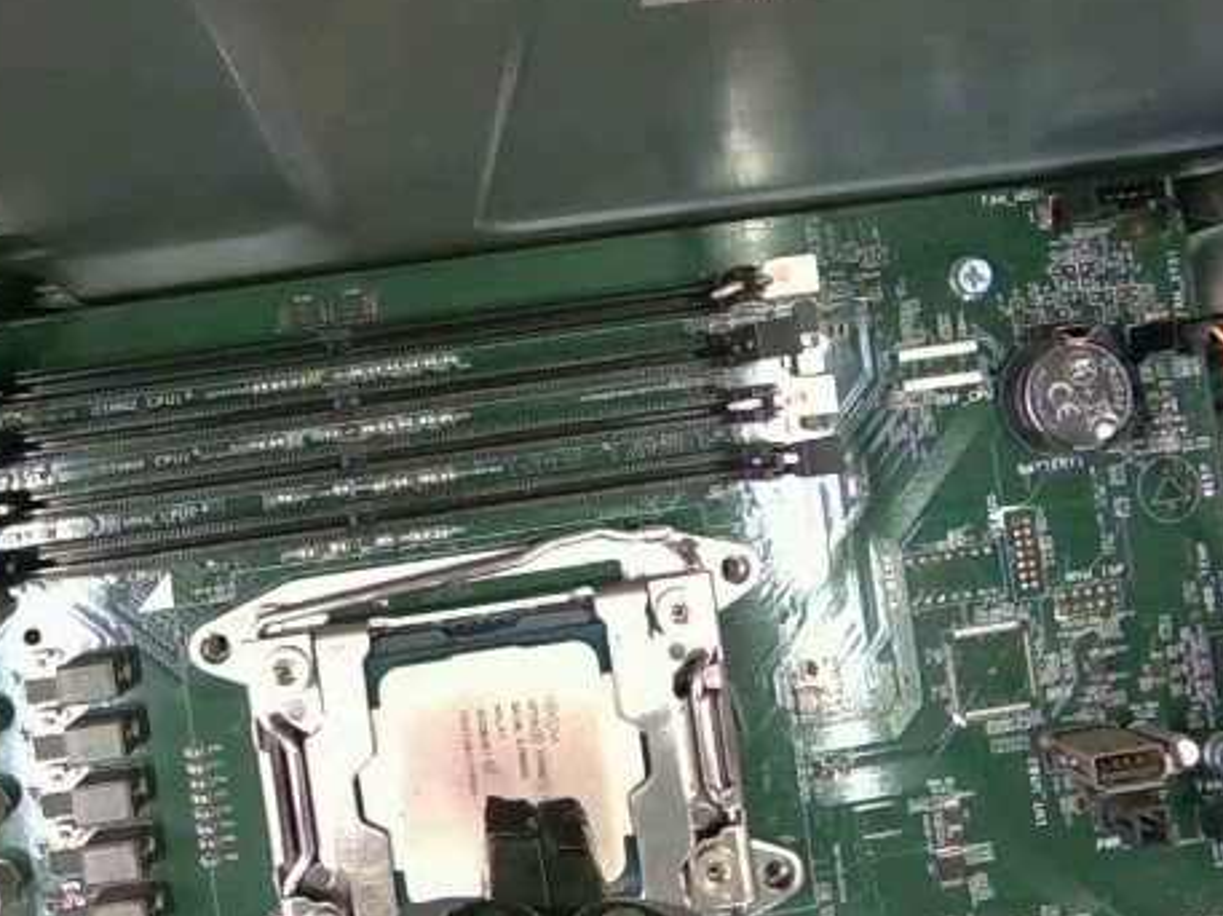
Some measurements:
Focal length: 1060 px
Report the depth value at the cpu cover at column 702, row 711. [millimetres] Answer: 185 millimetres
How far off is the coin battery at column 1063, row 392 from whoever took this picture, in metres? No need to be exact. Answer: 0.19 metres
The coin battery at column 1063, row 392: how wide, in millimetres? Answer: 24 millimetres
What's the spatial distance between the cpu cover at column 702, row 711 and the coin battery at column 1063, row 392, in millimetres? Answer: 87 millimetres
